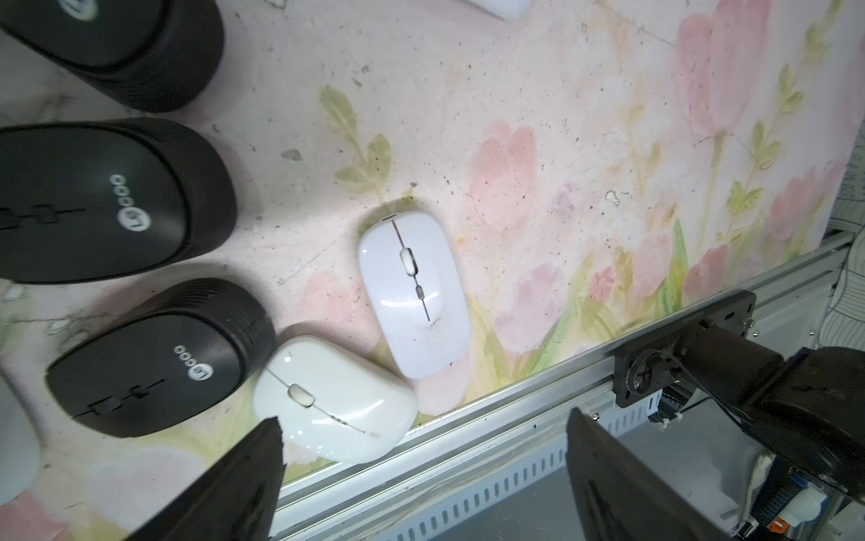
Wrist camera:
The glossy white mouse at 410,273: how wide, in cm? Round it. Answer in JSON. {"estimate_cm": 6}
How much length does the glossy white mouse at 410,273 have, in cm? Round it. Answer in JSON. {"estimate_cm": 11}
